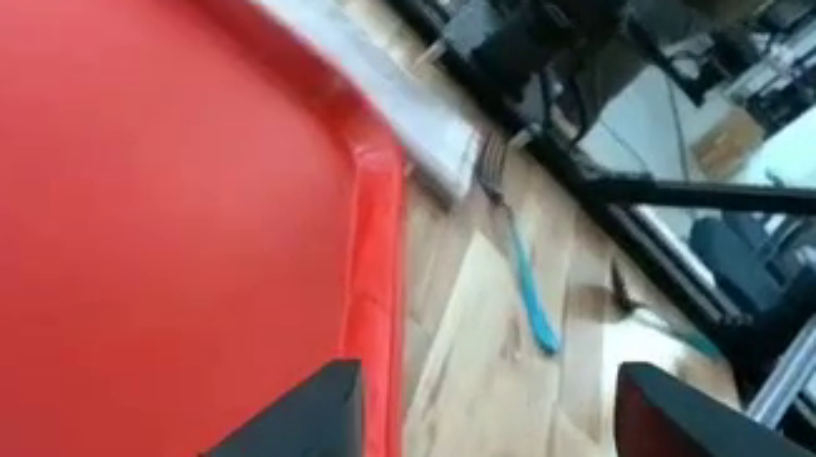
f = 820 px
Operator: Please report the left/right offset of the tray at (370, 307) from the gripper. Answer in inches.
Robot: left 1.5
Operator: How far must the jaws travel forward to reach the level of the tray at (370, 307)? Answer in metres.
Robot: 0.266
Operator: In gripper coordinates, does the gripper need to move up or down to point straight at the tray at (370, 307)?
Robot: down
